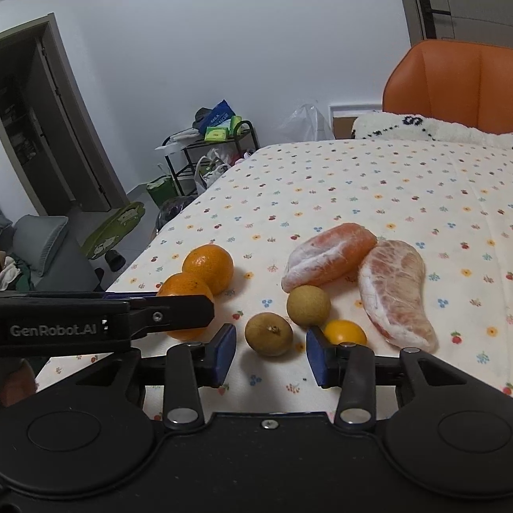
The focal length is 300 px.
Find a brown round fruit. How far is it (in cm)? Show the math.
Pixel: (269, 334)
Endpoints: (244, 335), (293, 335)
Apparent size = 293 − 244 = 49 px
True size ≈ 2.8 cm
Distance from the camera = focal length × true size ÷ apparent size = 300 × 2.8 ÷ 49 = 17.1 cm
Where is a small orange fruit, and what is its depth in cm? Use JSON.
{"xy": [345, 332], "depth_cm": 14.8}
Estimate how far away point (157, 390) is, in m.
0.164
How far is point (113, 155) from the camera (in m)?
2.285
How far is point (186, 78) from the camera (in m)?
1.664
